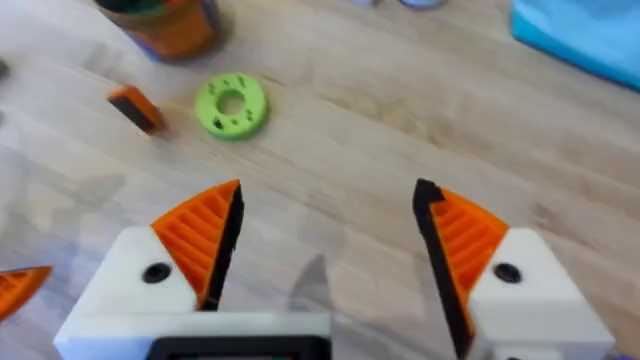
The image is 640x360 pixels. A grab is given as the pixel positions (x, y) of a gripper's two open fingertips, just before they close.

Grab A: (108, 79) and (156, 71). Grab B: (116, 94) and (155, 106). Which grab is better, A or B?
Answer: B

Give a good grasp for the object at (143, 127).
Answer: [[109, 114], [155, 102]]

